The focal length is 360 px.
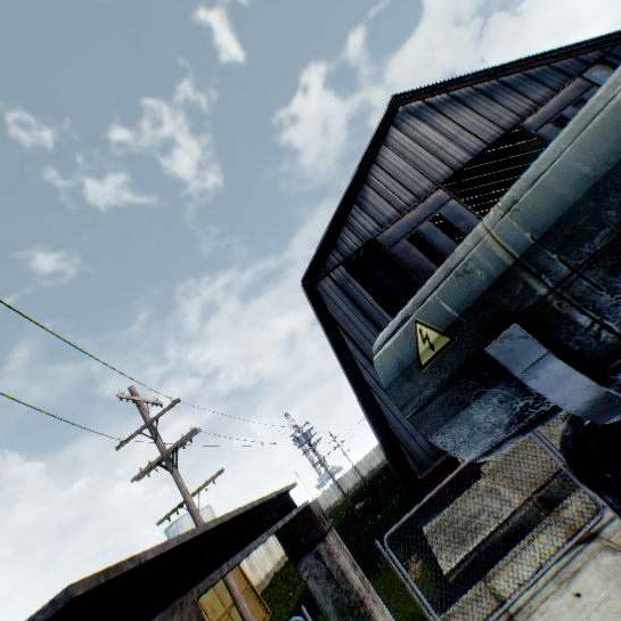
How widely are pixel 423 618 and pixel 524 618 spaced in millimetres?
3716

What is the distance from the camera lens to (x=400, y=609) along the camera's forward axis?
33.2 ft

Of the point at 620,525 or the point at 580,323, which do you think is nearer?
the point at 580,323

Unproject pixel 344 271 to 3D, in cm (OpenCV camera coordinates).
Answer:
(176, -200, 1847)

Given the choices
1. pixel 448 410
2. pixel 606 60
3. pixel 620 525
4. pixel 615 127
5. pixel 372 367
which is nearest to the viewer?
pixel 615 127

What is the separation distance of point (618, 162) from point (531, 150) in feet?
111

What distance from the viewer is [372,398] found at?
639 inches

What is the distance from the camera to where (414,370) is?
1.63 m

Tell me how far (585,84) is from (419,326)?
26.0 metres

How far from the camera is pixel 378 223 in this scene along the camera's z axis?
62.4 feet

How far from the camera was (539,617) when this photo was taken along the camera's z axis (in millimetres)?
6049

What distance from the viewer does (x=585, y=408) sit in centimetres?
127

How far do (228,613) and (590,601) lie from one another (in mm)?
15865

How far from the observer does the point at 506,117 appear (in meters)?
19.8

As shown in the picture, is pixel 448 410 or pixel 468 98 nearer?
pixel 448 410

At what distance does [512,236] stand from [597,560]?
7.59 m

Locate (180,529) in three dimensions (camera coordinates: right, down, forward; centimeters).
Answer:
(-1675, 2819, 4828)

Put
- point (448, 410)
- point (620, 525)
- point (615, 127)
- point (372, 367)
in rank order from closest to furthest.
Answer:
point (615, 127), point (448, 410), point (620, 525), point (372, 367)

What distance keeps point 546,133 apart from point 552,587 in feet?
67.2

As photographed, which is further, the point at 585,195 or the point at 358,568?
the point at 358,568

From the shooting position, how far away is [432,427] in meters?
1.62

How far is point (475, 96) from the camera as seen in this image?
20671mm

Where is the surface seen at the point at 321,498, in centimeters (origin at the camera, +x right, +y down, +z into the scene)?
(233, 3714, 7389)
